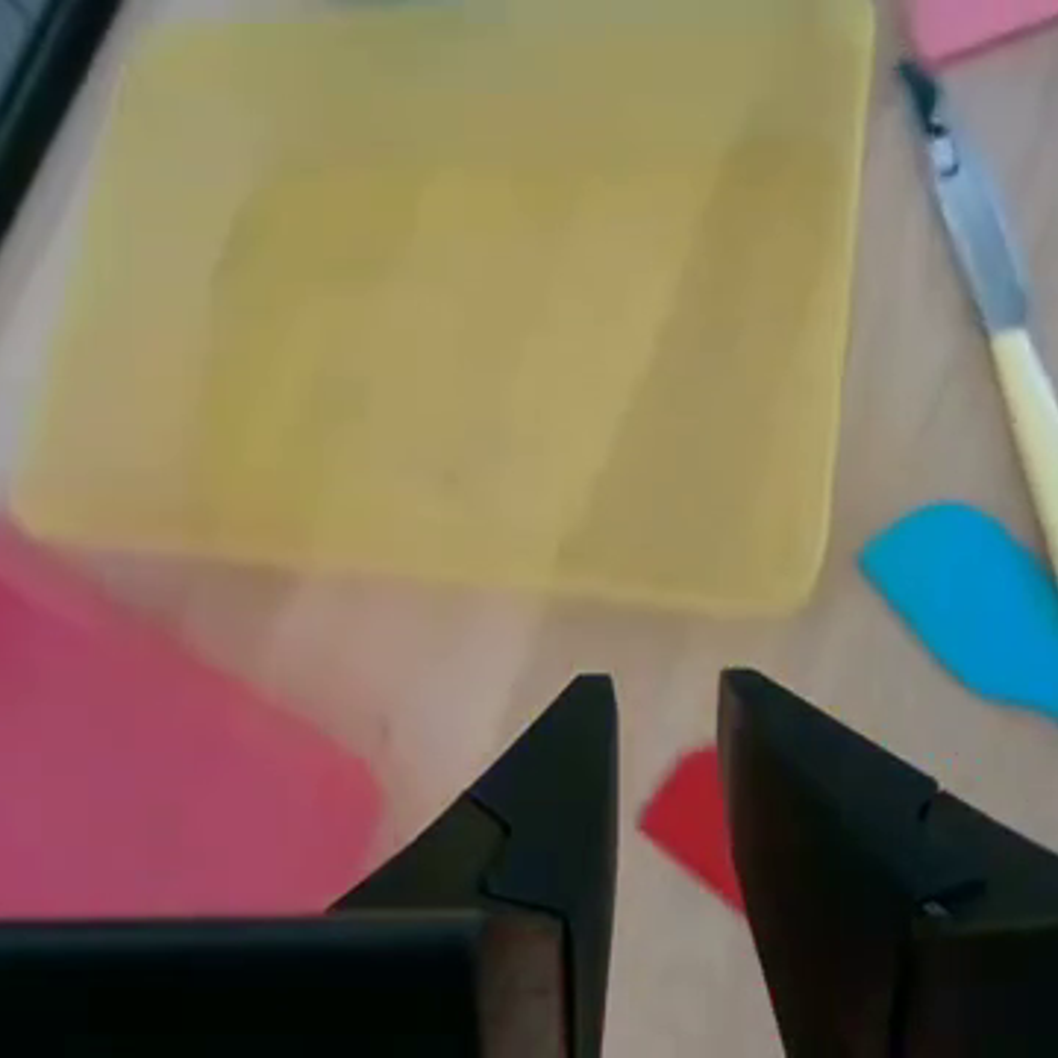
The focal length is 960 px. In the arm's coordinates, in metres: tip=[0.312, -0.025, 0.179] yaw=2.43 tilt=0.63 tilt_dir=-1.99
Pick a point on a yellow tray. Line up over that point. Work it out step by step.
Yellow tray: pixel (456, 324)
Where the gripper would land: (735, 754)
Offset right in the image ~ -0.093 m
Offset up in the image ~ 0.154 m
Image right, in the arm's axes = (cos(yaw), sin(yaw)) = (cos(2.43), sin(2.43)) = (-0.757, 0.653)
Image up, in the arm's axes = (-sin(yaw), cos(yaw)) = (-0.653, -0.757)
Move = offset right * image right + offset up * image up = -0.093 * (-0.757, 0.653) + 0.154 * (-0.653, -0.757) = (-0.030, -0.177) m
New position = tip + move = (0.312, -0.025) + (-0.030, -0.177) = (0.282, -0.202) m
Length of the move = sqrt((-0.030)**2 + (-0.177)**2) = 0.180 m
Already lined up (within 0.02 m)? 0.180 >= 0.02, so no
